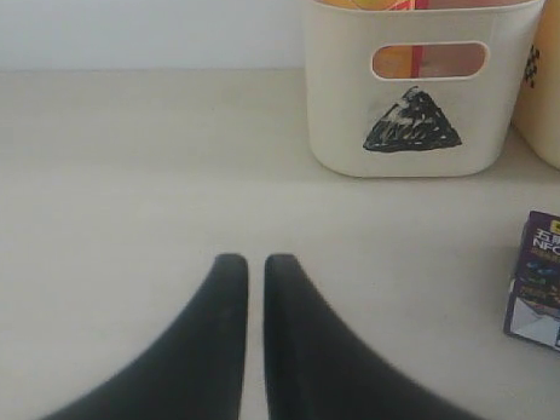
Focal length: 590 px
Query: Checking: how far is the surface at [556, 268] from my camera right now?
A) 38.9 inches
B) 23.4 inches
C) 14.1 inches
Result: C
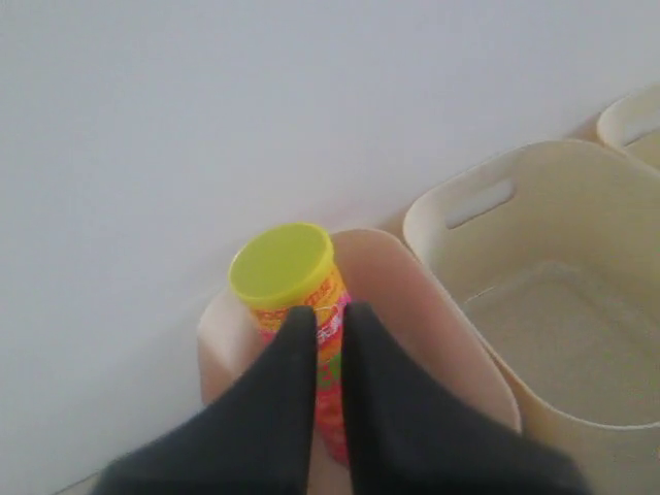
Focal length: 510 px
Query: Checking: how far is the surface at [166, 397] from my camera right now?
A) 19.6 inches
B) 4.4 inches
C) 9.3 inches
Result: A
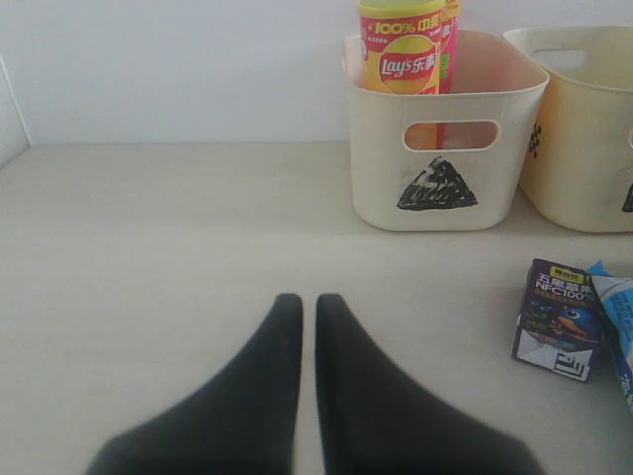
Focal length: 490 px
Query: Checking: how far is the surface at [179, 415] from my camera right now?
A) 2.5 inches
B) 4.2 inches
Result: A
